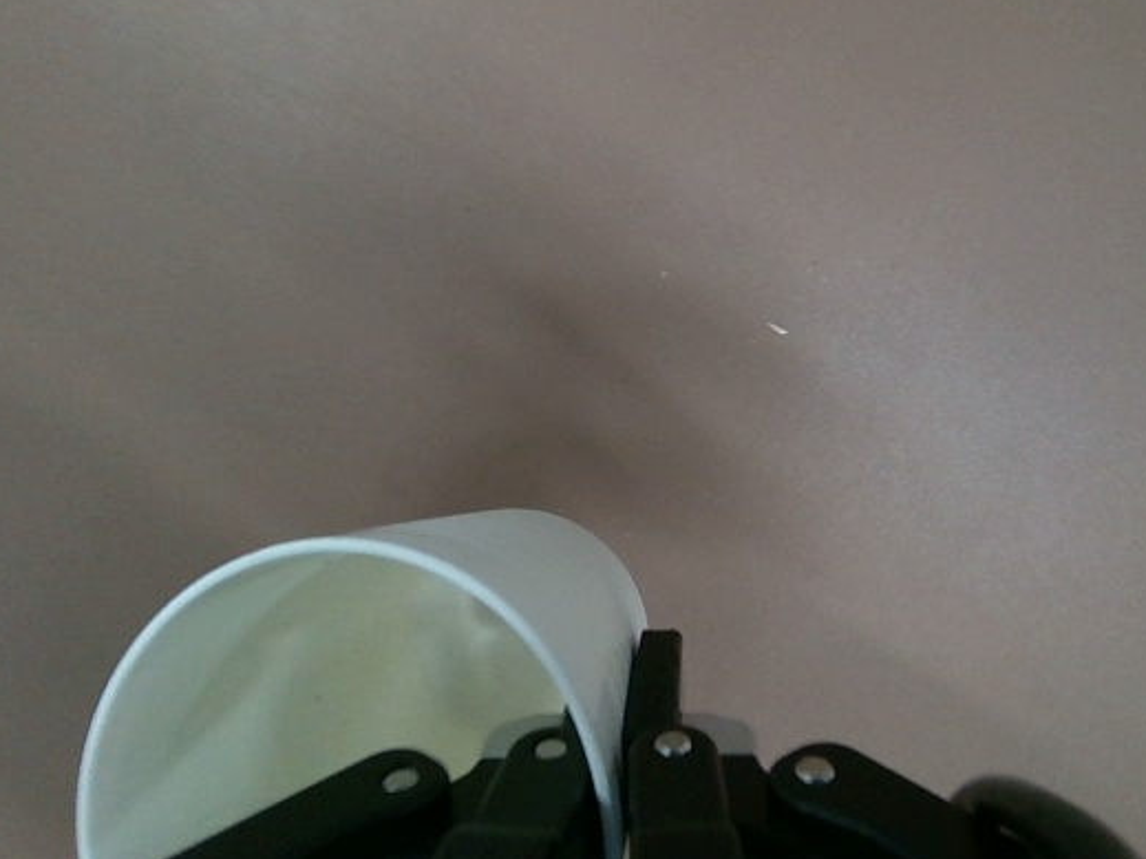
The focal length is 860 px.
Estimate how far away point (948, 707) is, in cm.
26.4
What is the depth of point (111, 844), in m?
0.122
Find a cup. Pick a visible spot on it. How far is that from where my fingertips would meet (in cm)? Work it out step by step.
Where the fingertips would meet: pixel (631, 674), depth ≈ 16.4 cm
Cup: pixel (325, 652), depth ≈ 16.7 cm
Ahead = object depth − fingertip depth = 16.7 − 16.4 = 0.3 cm
Right of the fingertips ≈ -6.0 cm
Down from the fingertips ≈ -0.3 cm
Straight-line distance = √(ahead² + right² + down²) = √(0.3² + (-6.0)² + (-0.3)²) = 6.0 cm
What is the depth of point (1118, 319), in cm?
25.9
